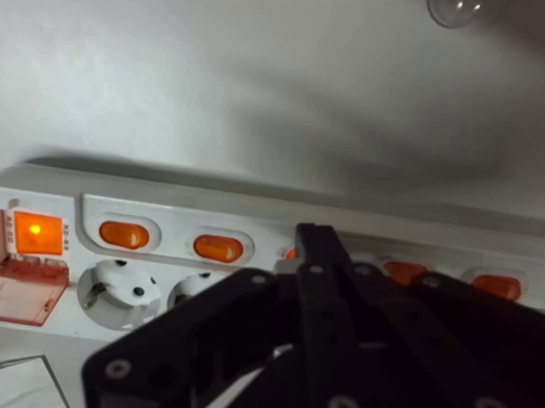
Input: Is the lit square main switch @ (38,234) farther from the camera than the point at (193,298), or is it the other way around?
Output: The lit square main switch @ (38,234) is the more distant one.
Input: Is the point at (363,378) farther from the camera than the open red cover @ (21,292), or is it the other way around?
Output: The open red cover @ (21,292) is the more distant one.
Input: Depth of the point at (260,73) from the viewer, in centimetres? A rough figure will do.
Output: About 19 cm.
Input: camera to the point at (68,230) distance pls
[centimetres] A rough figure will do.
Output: It's roughly 18 cm from the lens.
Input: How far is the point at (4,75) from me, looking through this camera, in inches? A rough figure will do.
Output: About 7 in.
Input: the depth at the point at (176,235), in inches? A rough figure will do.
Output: Around 7 in.
